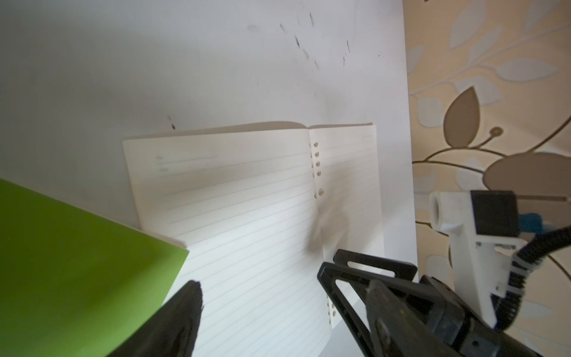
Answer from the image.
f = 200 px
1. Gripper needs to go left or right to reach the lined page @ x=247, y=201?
left
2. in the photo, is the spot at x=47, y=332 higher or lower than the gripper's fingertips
lower
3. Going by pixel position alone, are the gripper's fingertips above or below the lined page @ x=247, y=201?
below
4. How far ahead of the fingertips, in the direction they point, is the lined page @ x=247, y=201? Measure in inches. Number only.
2.7
